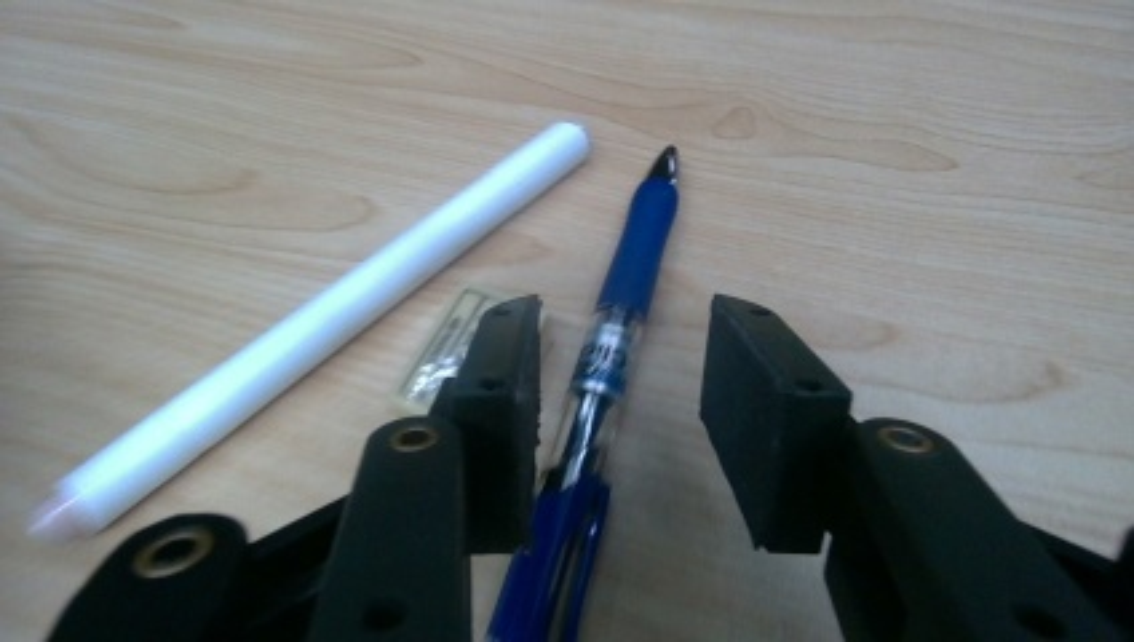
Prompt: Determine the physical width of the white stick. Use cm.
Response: 1.3 centimeters

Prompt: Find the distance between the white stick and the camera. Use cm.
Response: 13.1 centimeters

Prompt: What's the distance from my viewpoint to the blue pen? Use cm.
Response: 12.8 centimeters

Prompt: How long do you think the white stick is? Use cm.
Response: 14.5 centimeters

